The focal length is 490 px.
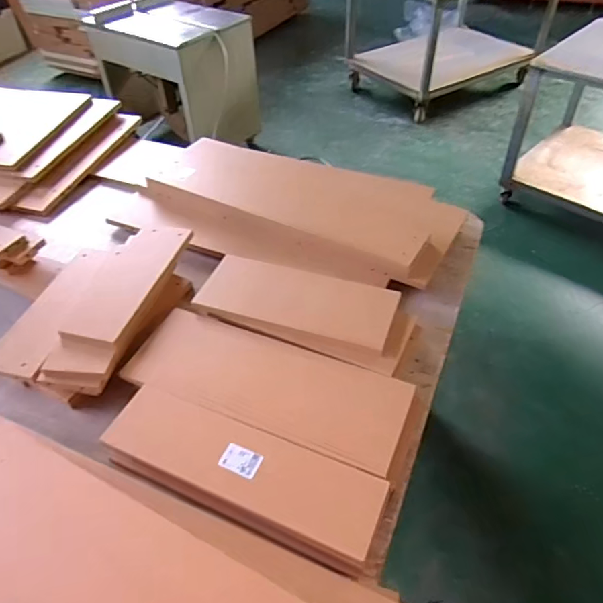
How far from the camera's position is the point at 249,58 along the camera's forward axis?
2531 millimetres

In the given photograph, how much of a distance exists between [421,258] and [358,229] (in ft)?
0.52

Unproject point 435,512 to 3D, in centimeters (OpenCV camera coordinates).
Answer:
(40.4, 63.6, 147.4)

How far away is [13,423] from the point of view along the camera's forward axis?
0.83 m

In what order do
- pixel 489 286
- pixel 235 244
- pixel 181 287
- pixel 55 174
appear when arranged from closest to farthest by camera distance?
pixel 181 287 < pixel 235 244 < pixel 55 174 < pixel 489 286

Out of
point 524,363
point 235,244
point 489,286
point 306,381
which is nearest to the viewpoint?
point 306,381

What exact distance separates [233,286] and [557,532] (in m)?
1.21

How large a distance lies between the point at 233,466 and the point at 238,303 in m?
0.34

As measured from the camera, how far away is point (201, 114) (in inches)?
98.37

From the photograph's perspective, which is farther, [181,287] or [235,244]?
[235,244]

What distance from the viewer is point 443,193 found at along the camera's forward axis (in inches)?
102.50

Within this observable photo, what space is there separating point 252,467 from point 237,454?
0.097ft

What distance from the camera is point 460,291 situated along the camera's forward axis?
43.07 inches

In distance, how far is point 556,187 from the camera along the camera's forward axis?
2.42 meters

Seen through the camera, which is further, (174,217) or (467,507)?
(467,507)

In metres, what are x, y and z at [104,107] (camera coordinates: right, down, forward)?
(-0.638, -0.630, 1.585)

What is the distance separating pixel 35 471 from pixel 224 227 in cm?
70.3

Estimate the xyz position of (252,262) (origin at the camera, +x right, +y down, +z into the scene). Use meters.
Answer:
(-0.101, -0.079, 1.004)

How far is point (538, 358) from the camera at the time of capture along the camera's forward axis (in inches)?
71.55

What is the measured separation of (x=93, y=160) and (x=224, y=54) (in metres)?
1.29

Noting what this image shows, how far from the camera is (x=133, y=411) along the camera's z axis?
805 mm

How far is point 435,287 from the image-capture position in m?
1.07

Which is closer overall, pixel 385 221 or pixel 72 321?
pixel 72 321
